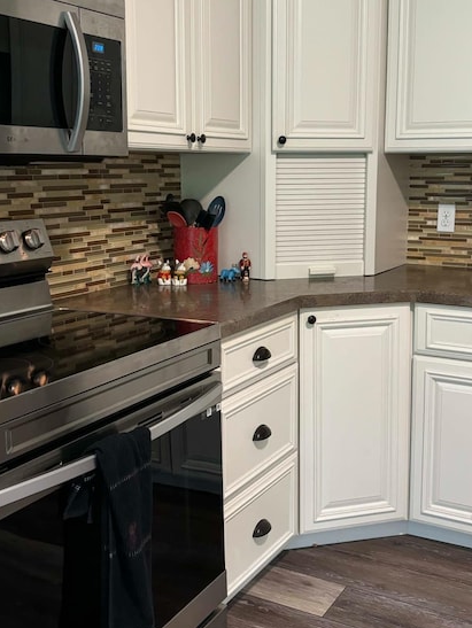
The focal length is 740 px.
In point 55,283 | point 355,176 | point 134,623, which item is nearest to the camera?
point 134,623

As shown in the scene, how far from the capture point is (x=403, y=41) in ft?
8.67

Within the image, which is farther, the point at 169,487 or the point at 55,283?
the point at 55,283

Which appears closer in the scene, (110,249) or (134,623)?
(134,623)

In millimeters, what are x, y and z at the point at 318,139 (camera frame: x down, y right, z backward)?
(-621, 294, -2605)

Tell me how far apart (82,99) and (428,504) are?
5.78 feet

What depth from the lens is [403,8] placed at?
2621 mm

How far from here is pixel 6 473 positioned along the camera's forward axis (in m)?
1.32

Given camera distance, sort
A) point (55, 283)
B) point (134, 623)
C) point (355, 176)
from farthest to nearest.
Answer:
1. point (355, 176)
2. point (55, 283)
3. point (134, 623)

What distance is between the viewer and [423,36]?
2.60m

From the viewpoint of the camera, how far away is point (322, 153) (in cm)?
266

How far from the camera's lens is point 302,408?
245 cm

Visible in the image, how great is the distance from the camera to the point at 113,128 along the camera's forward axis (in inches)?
74.4

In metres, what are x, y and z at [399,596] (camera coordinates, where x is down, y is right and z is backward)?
(0.86, 0.50, -2.32)

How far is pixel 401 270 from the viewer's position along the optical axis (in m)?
2.92

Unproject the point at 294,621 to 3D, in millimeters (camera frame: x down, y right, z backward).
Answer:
(892, 172, -2214)

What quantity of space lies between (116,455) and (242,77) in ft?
5.00

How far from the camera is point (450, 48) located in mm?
2569

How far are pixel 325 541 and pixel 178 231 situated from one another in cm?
119

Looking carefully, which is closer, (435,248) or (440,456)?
(440,456)

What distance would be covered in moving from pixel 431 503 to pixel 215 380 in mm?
1075

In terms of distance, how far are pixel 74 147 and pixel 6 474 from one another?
80cm

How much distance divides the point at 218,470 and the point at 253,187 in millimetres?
1101
